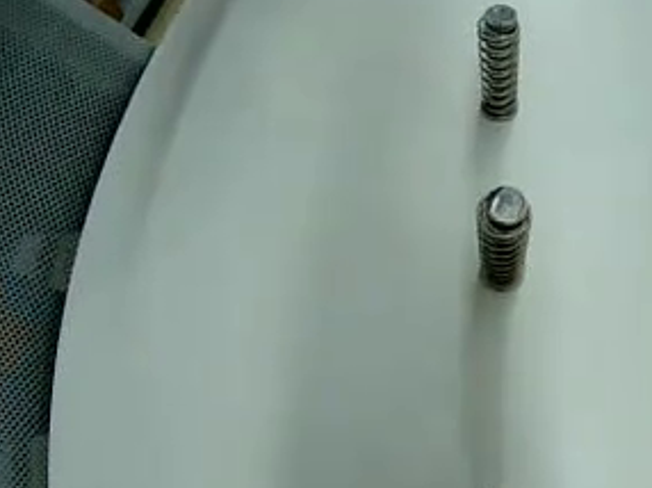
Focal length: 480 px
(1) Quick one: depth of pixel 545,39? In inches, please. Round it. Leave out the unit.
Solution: 8
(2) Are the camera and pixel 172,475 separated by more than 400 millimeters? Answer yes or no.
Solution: No.
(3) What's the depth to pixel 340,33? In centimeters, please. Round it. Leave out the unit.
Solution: 25
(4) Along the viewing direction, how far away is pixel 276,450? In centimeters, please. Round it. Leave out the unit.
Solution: 18
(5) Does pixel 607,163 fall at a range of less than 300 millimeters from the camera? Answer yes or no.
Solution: Yes.
